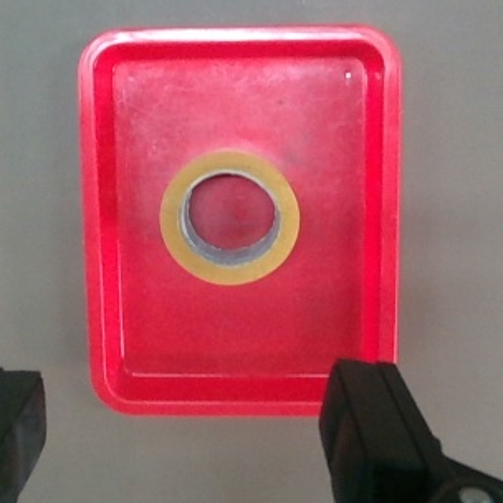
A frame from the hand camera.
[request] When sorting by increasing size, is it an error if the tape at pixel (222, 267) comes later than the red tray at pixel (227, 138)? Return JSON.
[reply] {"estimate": "yes"}
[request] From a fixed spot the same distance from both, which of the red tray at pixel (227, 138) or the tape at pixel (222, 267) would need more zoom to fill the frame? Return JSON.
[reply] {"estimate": "the tape"}
